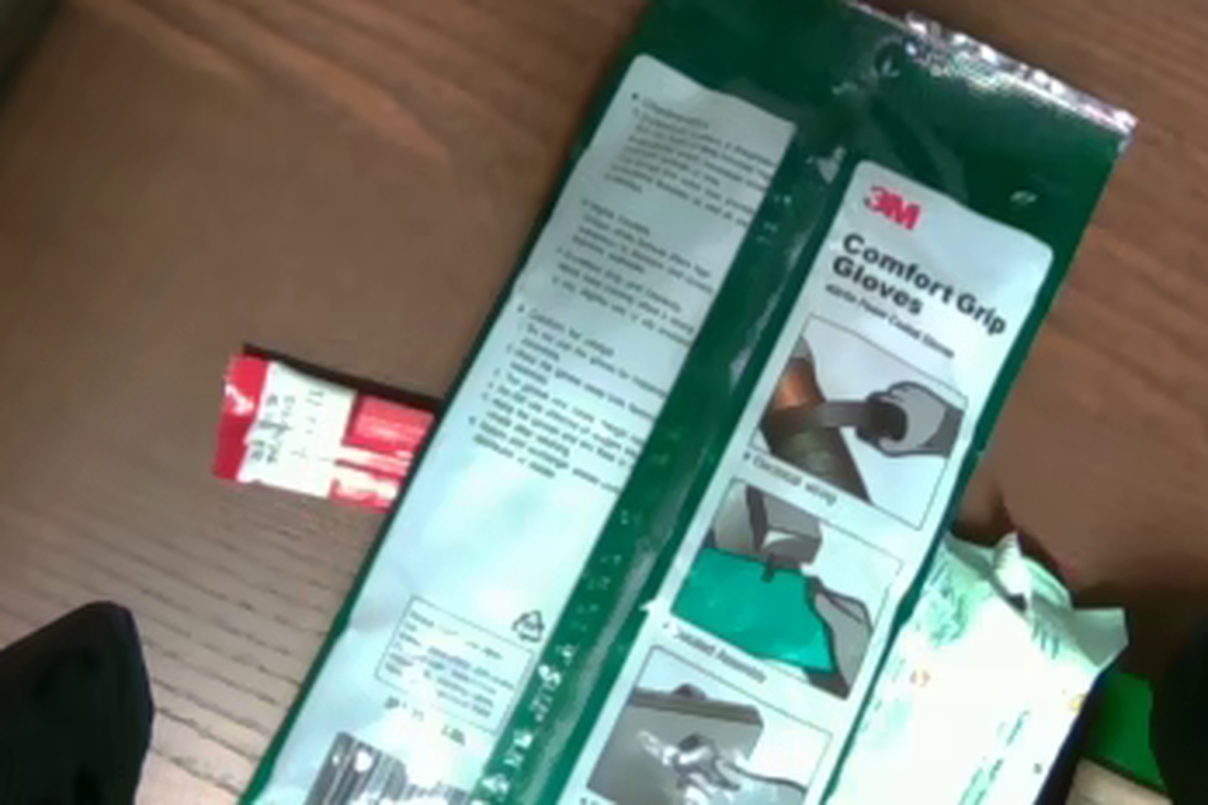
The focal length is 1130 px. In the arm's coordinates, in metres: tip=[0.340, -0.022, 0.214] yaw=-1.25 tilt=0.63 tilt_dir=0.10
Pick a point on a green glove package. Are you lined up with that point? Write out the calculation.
Green glove package: at (577, 709)
Going straight down, the gripper lands at: (520, 519)
Error right in the image: about 0.016 m
Error up in the image: about -0.047 m
Image right, in the arm's axes = (cos(yaw), sin(yaw)) = (cos(-1.25), sin(-1.25)) = (0.315, -0.949)
Image up, in the arm's axes = (-sin(yaw), cos(yaw)) = (0.949, 0.315)
Move = error right * image right + error up * image up = 0.016 * (0.315, -0.949) + (-0.047) * (0.949, 0.315) = (-0.040, -0.030) m
Target = tip + move = (0.340, -0.022) + (-0.040, -0.030) = (0.300, -0.052) m
Distance to move = sqrt((-0.040)^2 + (-0.030)^2) = 0.050 m
Lined up (within 0.02 m)? 0.050 >= 0.02, so no
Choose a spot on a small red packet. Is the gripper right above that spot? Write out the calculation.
Small red packet: at (324, 431)
Going straight down, the gripper lands at: (520, 519)
Error right in the image: about -0.052 m
Error up in the image: about 0.022 m
Image right, in the arm's axes = (cos(yaw), sin(yaw)) = (cos(-1.25), sin(-1.25)) = (0.315, -0.949)
Image up, in the arm's axes = (-sin(yaw), cos(yaw)) = (0.949, 0.315)
Move = error right * image right + error up * image up = -0.052 * (0.315, -0.949) + 0.022 * (0.949, 0.315) = (0.004, 0.056) m
Target = tip + move = (0.340, -0.022) + (0.004, 0.056) = (0.344, 0.034) m
Distance to move = sqrt(0.004^2 + 0.056^2) = 0.056 m
Lined up (within 0.02 m)? 0.056 >= 0.02, so no
